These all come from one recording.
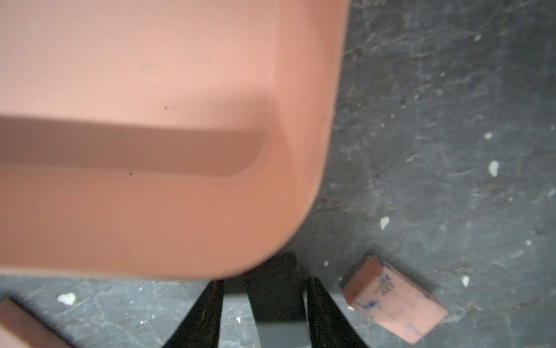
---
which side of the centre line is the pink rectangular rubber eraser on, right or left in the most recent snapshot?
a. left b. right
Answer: b.
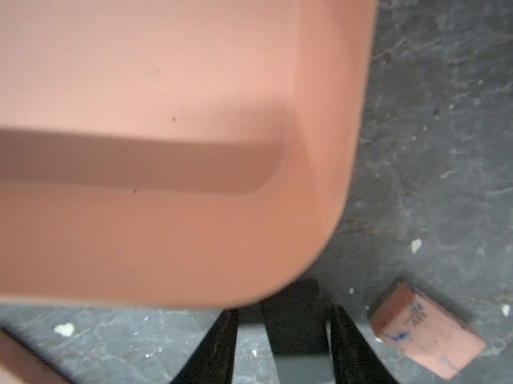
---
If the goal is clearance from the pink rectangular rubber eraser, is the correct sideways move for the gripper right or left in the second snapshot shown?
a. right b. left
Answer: b.
